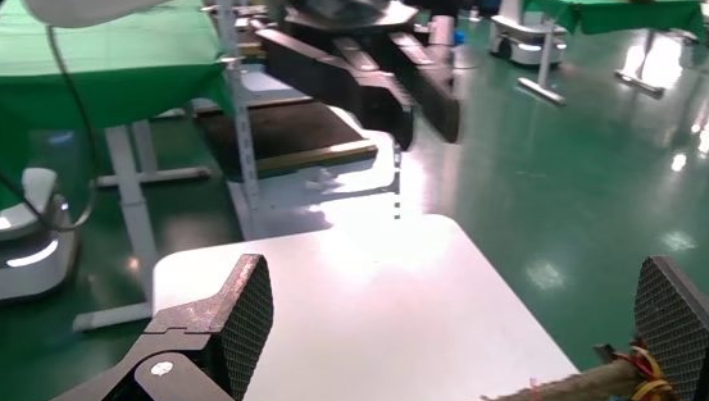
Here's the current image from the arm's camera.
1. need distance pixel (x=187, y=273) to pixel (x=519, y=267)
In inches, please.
About 55.3 in
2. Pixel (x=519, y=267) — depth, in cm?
About 205.9 cm
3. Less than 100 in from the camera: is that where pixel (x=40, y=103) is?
Yes
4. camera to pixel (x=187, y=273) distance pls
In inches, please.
About 39.3 in
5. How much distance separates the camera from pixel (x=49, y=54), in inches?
About 55.8 in
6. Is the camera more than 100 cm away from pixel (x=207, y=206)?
Yes
